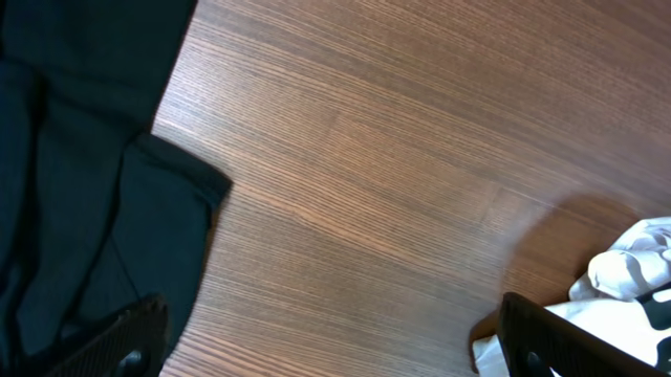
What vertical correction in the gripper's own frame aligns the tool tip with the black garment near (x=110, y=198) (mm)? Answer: down 48
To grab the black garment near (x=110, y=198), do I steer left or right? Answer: left
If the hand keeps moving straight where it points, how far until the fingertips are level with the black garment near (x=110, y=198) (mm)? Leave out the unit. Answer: 157
